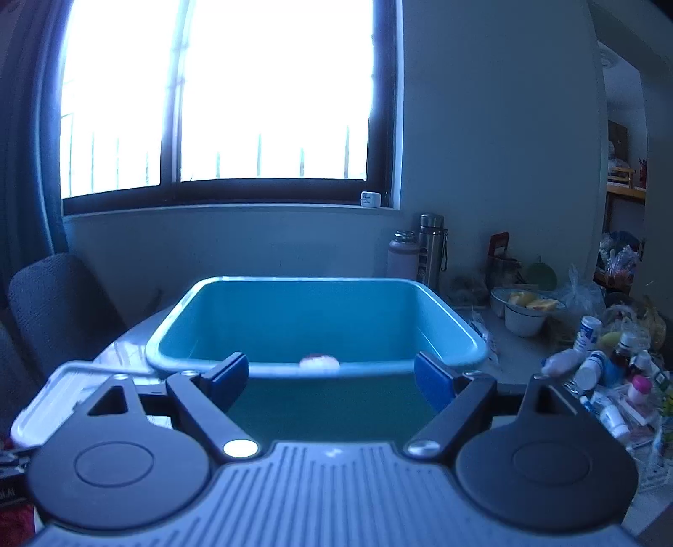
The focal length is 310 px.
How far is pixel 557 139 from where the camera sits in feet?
2.396

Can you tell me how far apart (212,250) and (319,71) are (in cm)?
64.5

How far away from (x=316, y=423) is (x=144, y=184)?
1001 millimetres

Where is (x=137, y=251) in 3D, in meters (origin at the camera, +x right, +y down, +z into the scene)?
(-0.602, -0.098, 0.813)

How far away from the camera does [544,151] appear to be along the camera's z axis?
2.443 ft

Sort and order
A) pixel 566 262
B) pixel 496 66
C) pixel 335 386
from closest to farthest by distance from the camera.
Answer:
pixel 335 386 → pixel 496 66 → pixel 566 262

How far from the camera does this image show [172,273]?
838 mm

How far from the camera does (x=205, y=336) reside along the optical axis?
36.7cm

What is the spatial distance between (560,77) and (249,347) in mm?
1182

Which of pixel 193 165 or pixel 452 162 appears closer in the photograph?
pixel 452 162

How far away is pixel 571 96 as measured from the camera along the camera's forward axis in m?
0.678

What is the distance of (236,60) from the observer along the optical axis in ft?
2.590

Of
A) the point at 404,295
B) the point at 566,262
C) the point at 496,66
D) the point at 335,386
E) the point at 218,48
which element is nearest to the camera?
the point at 335,386

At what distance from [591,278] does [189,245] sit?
4.525ft

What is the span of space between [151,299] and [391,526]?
101.5 cm

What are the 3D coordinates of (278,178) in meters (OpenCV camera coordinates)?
(-0.174, -0.318, 0.899)

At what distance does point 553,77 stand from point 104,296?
1649 millimetres

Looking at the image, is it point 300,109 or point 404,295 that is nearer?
point 404,295

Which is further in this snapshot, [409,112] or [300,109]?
[300,109]

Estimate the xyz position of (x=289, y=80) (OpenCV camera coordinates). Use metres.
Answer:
(-0.146, -0.640, 0.831)

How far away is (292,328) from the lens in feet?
1.390

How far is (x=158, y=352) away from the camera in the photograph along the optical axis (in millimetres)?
220

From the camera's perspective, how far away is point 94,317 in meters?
0.762
